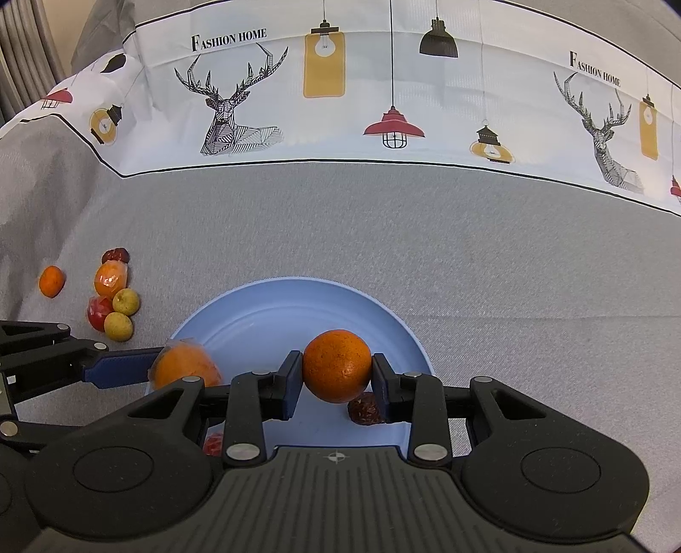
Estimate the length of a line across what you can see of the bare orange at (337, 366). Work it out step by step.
Real span ≈ 3.4 cm
Endpoints: (337, 329), (337, 403)
Apparent span = 403 - 329 = 74 px
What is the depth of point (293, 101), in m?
0.406
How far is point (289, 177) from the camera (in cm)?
35.6
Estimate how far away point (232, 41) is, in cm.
37.5
